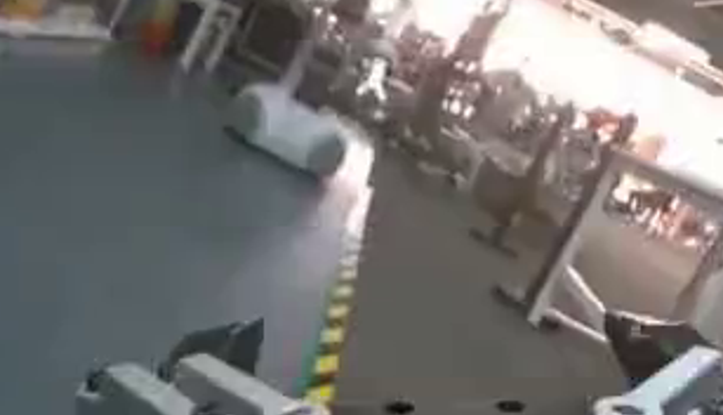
deeper object, the spot at pixel (345, 262) vs the spot at pixel (316, 364):
the spot at pixel (345, 262)
deeper object, the spot at pixel (158, 319) vs the spot at pixel (168, 211):
the spot at pixel (168, 211)
the spot at pixel (156, 291) camera distance:
177 cm
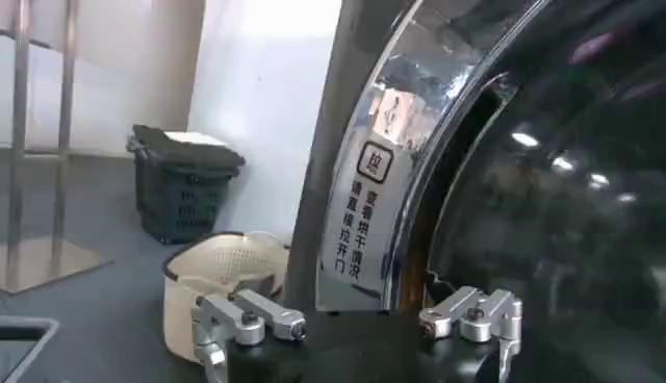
deeper object, the spot at pixel (147, 282) vs the spot at pixel (628, 133):
the spot at pixel (147, 282)
the spot at pixel (514, 172) camera distance:
22 cm
